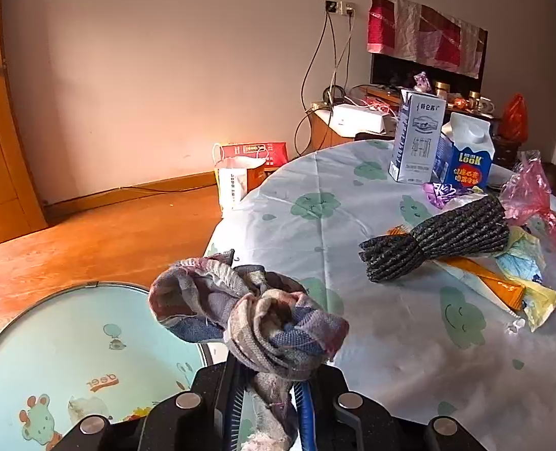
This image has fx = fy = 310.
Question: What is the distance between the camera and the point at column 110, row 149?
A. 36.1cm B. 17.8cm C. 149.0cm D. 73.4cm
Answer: C. 149.0cm

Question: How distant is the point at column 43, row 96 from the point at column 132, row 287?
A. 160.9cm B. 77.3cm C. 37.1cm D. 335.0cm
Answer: A. 160.9cm

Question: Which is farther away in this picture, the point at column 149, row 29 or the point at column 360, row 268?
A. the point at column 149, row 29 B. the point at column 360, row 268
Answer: A. the point at column 149, row 29

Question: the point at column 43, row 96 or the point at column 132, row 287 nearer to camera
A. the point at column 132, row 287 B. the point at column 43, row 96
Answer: A. the point at column 132, row 287

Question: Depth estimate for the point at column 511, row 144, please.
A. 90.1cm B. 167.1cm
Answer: B. 167.1cm

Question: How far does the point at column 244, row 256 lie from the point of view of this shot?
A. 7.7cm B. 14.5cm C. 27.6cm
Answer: C. 27.6cm

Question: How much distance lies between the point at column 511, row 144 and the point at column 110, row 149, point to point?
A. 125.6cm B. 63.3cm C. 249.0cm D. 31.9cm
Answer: C. 249.0cm

